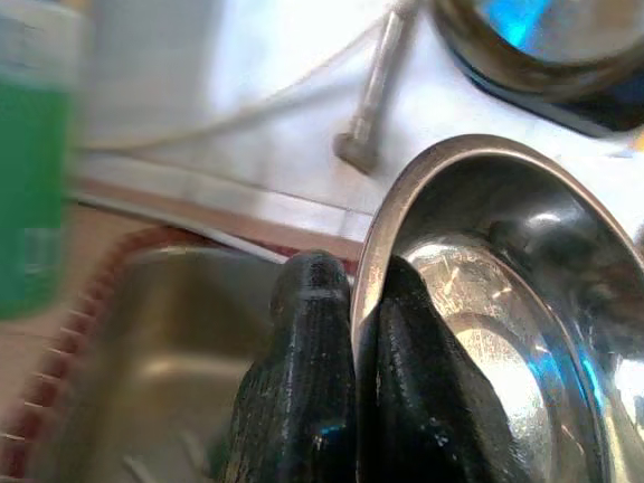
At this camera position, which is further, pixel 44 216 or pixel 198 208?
pixel 198 208

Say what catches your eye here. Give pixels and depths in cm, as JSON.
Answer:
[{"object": "sink basin", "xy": [154, 346], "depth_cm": 44.0}]

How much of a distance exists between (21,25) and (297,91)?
11.66 inches

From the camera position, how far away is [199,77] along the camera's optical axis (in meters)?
0.46

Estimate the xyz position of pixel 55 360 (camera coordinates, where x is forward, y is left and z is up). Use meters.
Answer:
(0.251, 0.150, -0.067)

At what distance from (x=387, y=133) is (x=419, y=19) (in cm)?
11.9

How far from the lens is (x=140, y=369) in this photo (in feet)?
1.40

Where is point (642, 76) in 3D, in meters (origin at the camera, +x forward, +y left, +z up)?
(0.484, -0.339, 0.175)

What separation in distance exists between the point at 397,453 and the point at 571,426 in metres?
0.14

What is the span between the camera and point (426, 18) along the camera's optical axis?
467 millimetres

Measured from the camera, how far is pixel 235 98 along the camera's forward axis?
1.543ft

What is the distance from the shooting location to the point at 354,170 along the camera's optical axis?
52.8 centimetres

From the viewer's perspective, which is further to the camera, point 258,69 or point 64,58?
point 258,69

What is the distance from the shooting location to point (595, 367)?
0.17m

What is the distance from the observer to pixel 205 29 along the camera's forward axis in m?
0.44

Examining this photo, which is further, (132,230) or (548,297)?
(132,230)

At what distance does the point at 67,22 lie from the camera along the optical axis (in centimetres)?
22.7

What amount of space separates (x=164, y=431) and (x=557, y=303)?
359 millimetres
